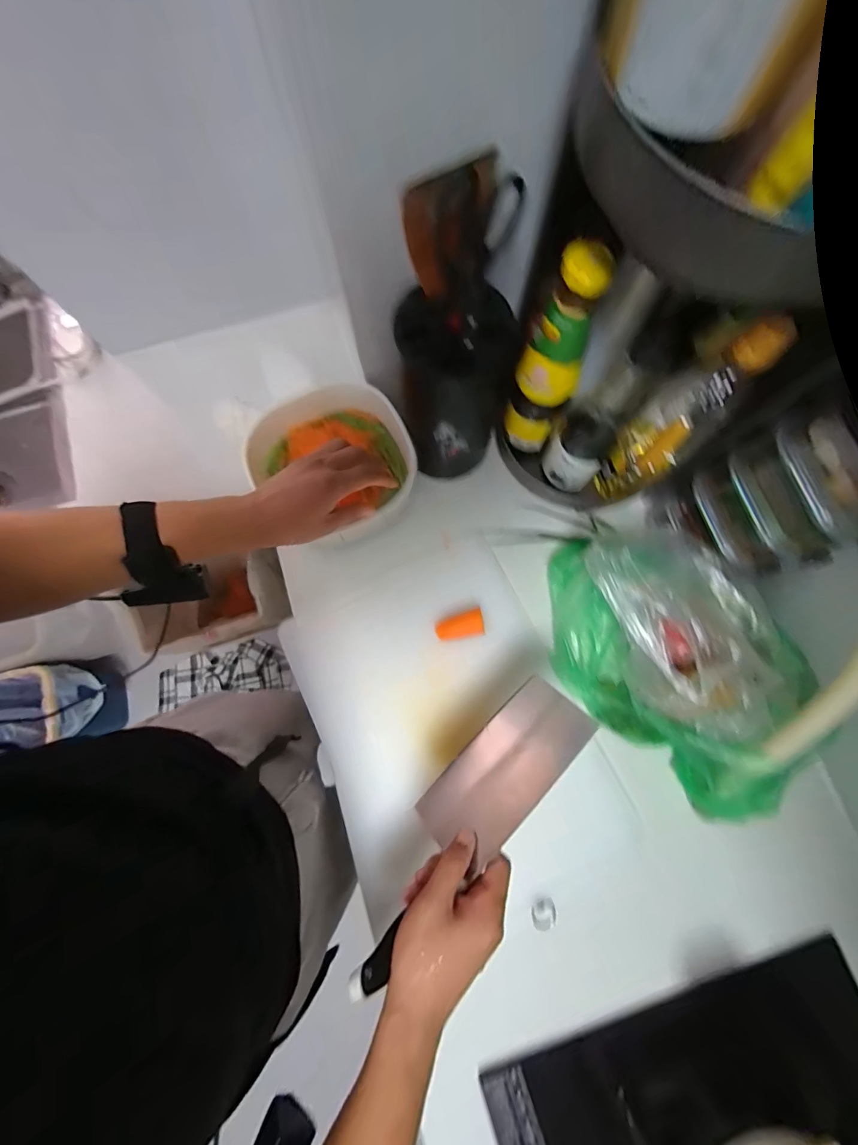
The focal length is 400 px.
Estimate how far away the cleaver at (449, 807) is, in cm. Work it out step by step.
Endpoints: (586, 714), (351, 986)
Real span ≈ 33.1 cm
Span in the image = sqrt((586 - 351)^2 + (986 - 714)^2) = 359 px
Depth = focal length * real span / span in the image = 400 * 33.1 / 359 = 36.9 cm
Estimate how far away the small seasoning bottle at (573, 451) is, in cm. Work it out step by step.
Endpoints: (596, 414), (556, 489)
Real span ≈ 10.4 cm
Span in the image = sqrt((596 - 556)^2 + (489 - 414)^2) = 85 px
Depth = focal length * real span / span in the image = 400 * 10.4 / 85 = 48.9 cm
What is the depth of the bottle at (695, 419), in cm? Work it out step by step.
Endpoints: (602, 502), (788, 316)
Real span ≈ 27.0 cm
Span in the image = sqrt((788 - 602)^2 + (502 - 316)^2) = 263 px
Depth = focal length * real span / span in the image = 400 * 27.0 / 263 = 41.1 cm
